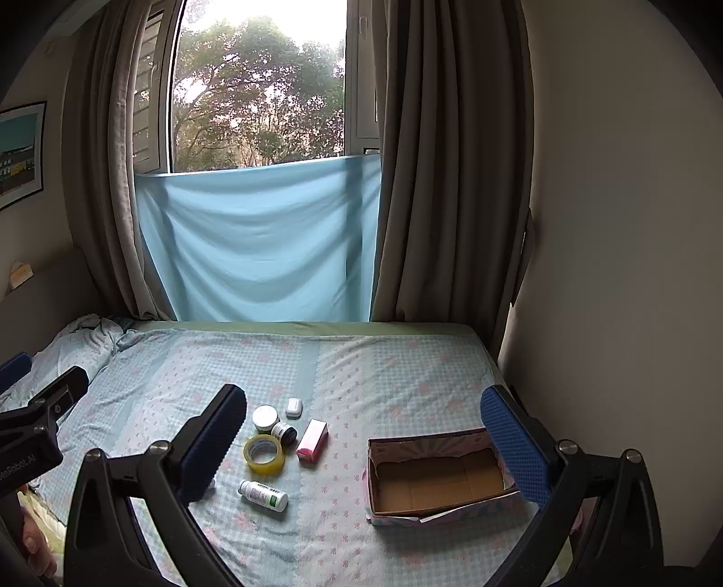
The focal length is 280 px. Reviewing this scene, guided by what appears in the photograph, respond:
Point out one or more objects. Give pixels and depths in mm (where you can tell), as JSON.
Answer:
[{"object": "wall", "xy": [609, 271]}, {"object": "red box", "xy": [312, 439], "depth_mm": 601}, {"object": "open cardboard box", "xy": [435, 477], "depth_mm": 534}, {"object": "white-lidded jar", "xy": [264, 417], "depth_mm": 637}, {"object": "yellow tape roll", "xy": [264, 453], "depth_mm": 596}, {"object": "white case", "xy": [293, 406], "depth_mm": 715}]

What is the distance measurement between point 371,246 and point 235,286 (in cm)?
68.1

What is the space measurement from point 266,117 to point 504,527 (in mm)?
1548

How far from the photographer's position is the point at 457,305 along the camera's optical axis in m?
1.11

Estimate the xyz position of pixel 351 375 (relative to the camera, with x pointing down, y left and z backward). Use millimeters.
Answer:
(204, 32, -837)

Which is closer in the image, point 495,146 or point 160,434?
point 160,434

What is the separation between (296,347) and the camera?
0.94 meters

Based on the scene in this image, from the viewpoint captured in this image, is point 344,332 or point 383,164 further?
point 344,332

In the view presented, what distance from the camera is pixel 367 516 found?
0.46 meters

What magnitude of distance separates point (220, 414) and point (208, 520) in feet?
1.98

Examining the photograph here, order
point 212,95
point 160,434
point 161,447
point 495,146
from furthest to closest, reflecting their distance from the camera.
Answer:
point 212,95 > point 495,146 > point 160,434 > point 161,447

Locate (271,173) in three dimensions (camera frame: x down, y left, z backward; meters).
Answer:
(-0.567, 0.376, -1.013)

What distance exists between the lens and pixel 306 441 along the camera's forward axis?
597 millimetres

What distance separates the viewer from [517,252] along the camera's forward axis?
34.58 inches

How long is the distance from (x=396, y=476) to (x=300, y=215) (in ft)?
3.31

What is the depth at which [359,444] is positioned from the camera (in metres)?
0.63

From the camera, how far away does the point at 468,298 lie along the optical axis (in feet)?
3.59

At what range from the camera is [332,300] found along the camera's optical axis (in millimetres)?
1300
